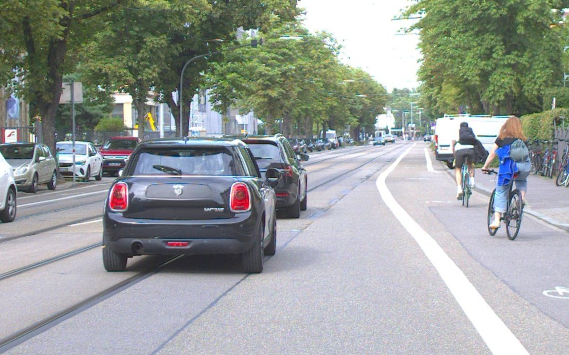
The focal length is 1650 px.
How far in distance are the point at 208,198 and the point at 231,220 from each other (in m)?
0.32

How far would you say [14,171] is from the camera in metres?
28.3

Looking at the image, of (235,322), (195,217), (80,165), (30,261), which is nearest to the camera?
(235,322)

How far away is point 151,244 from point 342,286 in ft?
6.57

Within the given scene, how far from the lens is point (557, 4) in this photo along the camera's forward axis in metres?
78.4

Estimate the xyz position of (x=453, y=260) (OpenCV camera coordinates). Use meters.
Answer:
(1.96, 0.95, 19.10)

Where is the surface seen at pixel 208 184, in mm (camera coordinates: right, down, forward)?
(-768, 75, 16564)

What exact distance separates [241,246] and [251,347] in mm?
5054

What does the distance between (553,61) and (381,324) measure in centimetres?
6842

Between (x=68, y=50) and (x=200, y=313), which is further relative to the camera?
(x=68, y=50)

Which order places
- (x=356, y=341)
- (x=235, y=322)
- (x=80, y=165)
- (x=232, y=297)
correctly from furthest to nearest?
(x=80, y=165)
(x=232, y=297)
(x=235, y=322)
(x=356, y=341)

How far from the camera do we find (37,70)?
54706 mm

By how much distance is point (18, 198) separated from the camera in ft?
93.1

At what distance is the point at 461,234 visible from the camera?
23.7 m

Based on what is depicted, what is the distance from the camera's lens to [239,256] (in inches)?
658

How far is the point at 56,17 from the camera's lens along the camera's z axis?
4741 cm

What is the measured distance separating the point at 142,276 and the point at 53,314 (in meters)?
3.65

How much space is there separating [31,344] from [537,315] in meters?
4.54

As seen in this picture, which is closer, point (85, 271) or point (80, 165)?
point (85, 271)

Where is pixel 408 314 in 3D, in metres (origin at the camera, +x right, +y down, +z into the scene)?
(1.03, 1.13, 13.73)

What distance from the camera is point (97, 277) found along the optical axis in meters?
16.9

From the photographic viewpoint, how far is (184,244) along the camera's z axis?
16.5 metres
